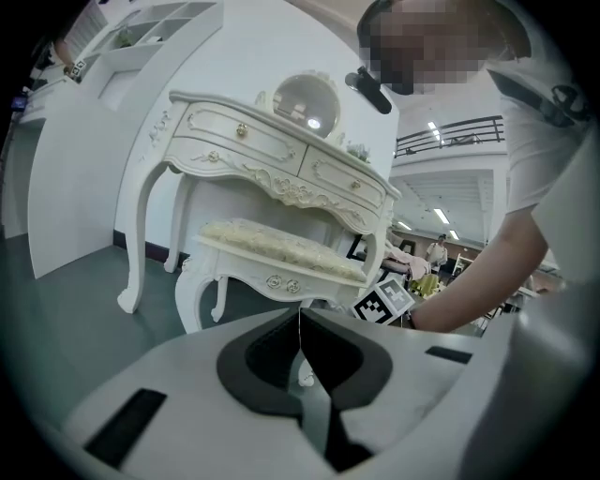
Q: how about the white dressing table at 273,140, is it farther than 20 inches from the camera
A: Nope
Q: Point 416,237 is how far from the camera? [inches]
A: About 196.7 inches
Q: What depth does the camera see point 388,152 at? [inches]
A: About 39.9 inches
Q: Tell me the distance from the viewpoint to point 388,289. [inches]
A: About 8.9 inches
